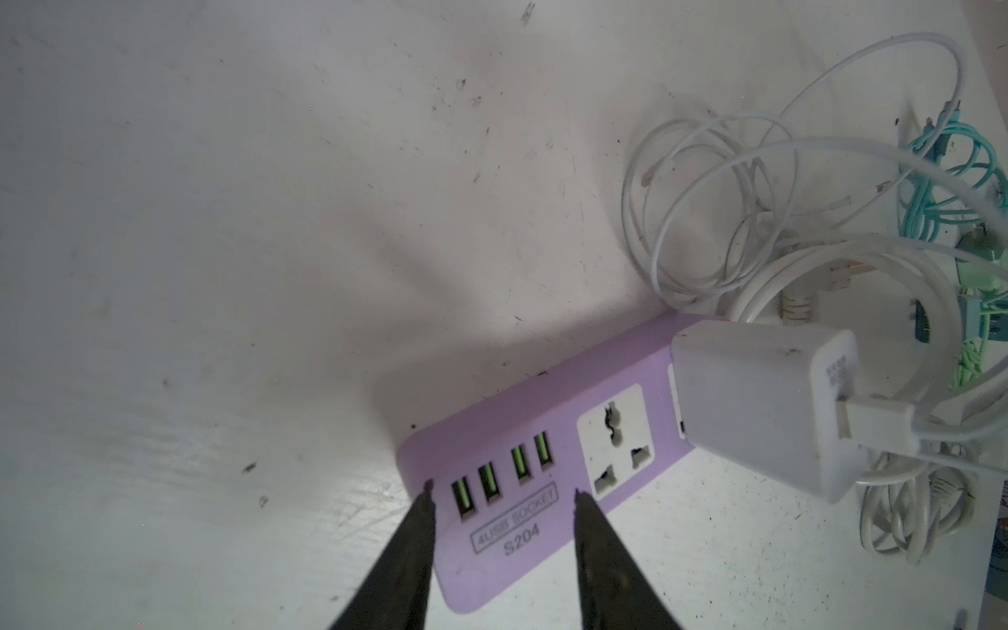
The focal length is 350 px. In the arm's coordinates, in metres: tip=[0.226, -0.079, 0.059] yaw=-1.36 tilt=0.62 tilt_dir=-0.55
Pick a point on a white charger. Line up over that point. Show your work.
White charger: at (764, 403)
Spot straight below the gripper: (468, 474)
Error right in the picture ≈ 0.092 m
Error up in the picture ≈ 0.019 m
Picture right, in the arm's axes = (cos(yaw), sin(yaw)) = (cos(-1.36), sin(-1.36)) = (0.209, -0.978)
Picture up, in the arm's axes = (-sin(yaw), cos(yaw)) = (0.978, 0.209)
Move = error right · picture right + error up · picture up = 0.092 · (0.209, -0.978) + 0.019 · (0.978, 0.209) = (0.038, -0.086) m
Target = tip + move = (0.226, -0.079) + (0.038, -0.086) = (0.264, -0.165) m
Distance to move = √(0.038² + (-0.086)²) = 0.094 m
Lined up before moving (within 0.02 m)? 0.094 ≥ 0.02, so no
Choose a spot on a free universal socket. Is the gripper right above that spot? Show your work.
Free universal socket: at (616, 436)
Spot straight below the gripper: (468, 474)
Error right in the picture ≈ 0.064 m
Error up in the picture ≈ 0.000 m
Picture right, in the arm's axes = (cos(yaw), sin(yaw)) = (cos(-1.36), sin(-1.36)) = (0.209, -0.978)
Picture up, in the arm's axes = (-sin(yaw), cos(yaw)) = (0.978, 0.209)
Move = error right · picture right + error up · picture up = 0.064 · (0.209, -0.978) + 0.000 · (0.978, 0.209) = (0.013, -0.063) m
Target = tip + move = (0.226, -0.079) + (0.013, -0.063) = (0.239, -0.142) m
Distance to move = √(0.013² + (-0.063)²) = 0.064 m
Lined up (within 0.02 m)? 0.064 ≥ 0.02, so no
